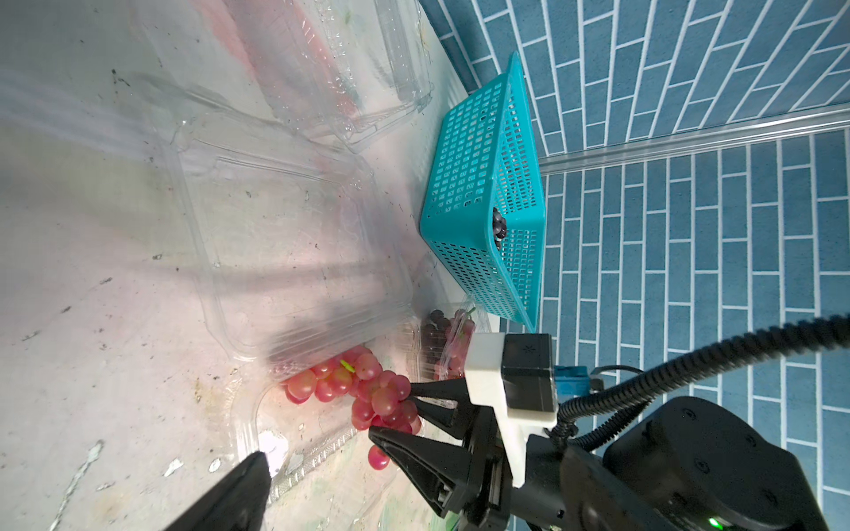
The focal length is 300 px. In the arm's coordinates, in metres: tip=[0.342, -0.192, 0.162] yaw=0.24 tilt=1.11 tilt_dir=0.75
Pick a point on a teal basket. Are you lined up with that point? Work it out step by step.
Teal basket: at (485, 172)
Going straight down, the gripper lands at: (186, 375)
Offset right in the picture ≈ 0.238 m
Offset up in the picture ≈ 0.158 m
Picture right, in the arm's axes = (cos(yaw), sin(yaw)) = (cos(0.24), sin(0.24)) = (0.971, 0.238)
Picture up, in the arm's axes = (-sin(yaw), cos(yaw)) = (-0.238, 0.971)
Move = offset right × picture right + offset up × picture up = 0.238 × (0.971, 0.238) + 0.158 × (-0.238, 0.971) = (0.193, 0.210) m
Goal = tip + move = (0.342, -0.192) + (0.193, 0.210) = (0.535, 0.018) m
Distance to move = √(0.193² + 0.210²) = 0.285 m
Lined up (within 0.02 m)? 0.285 ≥ 0.02, so no
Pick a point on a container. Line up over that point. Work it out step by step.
Container: at (338, 56)
Going straight down, the gripper lands at: (186, 375)
Offset right in the picture ≈ 0.113 m
Offset up in the picture ≈ 0.232 m
Picture right, in the arm's axes = (cos(yaw), sin(yaw)) = (cos(0.24), sin(0.24)) = (0.971, 0.238)
Picture up, in the arm's axes = (-sin(yaw), cos(yaw)) = (-0.238, 0.971)
Move = offset right × picture right + offset up × picture up = 0.113 × (0.971, 0.238) + 0.232 × (-0.238, 0.971) = (0.055, 0.252) m
Goal = tip + move = (0.342, -0.192) + (0.055, 0.252) = (0.397, 0.060) m
Distance to move = √(0.055² + 0.252²) = 0.258 m
Lined up to begin with (within 0.02 m)? 0.258 ≥ 0.02, so no
